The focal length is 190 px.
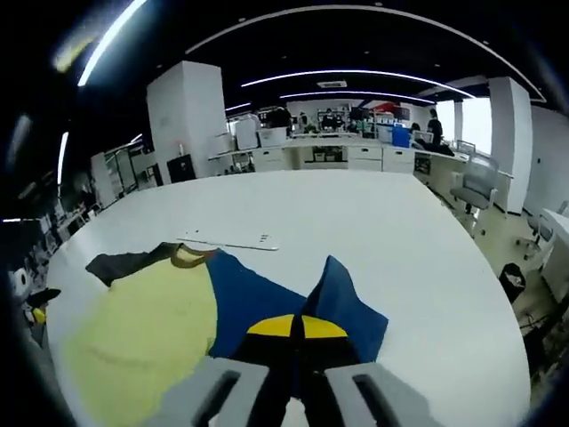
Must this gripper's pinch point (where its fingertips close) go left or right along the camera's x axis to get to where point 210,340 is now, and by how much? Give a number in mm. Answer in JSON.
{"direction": "left", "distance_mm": 113}

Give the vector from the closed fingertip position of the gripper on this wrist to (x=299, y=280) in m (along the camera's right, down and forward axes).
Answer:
(-0.003, 0.026, 0.148)

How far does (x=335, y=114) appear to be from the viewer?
4.74 meters

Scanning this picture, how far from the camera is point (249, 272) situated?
0.30 metres

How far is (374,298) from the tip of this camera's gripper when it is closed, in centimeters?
14.6

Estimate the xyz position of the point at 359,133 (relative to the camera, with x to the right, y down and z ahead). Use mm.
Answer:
(1794, -2530, 4435)

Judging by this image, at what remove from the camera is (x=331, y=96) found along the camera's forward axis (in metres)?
4.90

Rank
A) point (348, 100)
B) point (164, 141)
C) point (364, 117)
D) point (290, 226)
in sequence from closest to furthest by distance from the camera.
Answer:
point (290, 226) → point (164, 141) → point (364, 117) → point (348, 100)

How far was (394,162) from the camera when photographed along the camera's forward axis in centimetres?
175.1

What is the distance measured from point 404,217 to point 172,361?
20.81 inches

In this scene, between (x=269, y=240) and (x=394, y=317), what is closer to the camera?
(x=394, y=317)

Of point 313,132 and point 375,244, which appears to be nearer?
point 375,244

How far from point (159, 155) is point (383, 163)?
3217mm

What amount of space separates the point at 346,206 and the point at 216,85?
321.2 centimetres

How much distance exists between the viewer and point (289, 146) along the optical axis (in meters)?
2.03

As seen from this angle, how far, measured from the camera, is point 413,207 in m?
0.44

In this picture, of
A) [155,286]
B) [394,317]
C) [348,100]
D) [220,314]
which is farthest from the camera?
[348,100]

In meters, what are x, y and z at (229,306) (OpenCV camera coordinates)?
(-0.089, 0.111, 0.236)

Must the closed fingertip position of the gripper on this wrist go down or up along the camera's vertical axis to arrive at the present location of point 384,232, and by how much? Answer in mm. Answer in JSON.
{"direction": "up", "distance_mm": 44}

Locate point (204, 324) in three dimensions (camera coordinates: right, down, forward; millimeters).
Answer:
(-118, 128, 203)

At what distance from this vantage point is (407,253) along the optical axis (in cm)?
29.4

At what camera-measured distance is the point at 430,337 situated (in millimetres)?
152

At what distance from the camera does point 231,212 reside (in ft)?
1.74

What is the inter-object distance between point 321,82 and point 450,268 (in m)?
5.93

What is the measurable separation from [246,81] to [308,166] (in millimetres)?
2794

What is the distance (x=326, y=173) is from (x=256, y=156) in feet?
5.19
